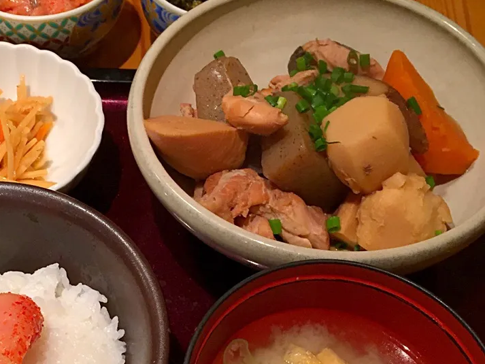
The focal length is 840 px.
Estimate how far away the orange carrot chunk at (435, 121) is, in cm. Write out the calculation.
Edges: (387, 62), (464, 173)
Real size ≈ 6.3 cm
Apparent size = √((464 - 387)² + (173 - 62)²) = 135 px
Distance = focal length · real size / apparent size = 840 · 6.3 / 135 = 39.2 cm
